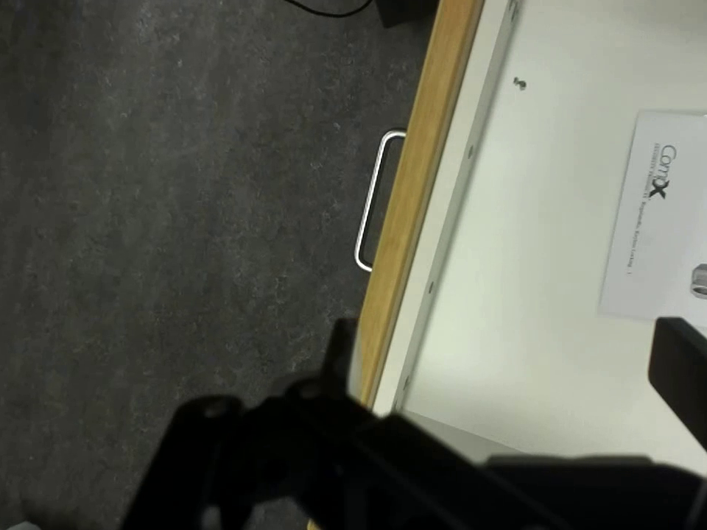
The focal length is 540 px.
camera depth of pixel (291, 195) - 1.24 metres.
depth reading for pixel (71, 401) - 1.60 metres.
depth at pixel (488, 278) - 0.39 metres.
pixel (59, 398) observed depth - 1.61 metres.
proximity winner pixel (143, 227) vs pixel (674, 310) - Pixel (674, 310).
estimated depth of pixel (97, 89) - 1.32 metres.
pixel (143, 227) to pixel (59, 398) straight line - 0.62 metres.
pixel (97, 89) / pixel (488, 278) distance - 1.23 metres.
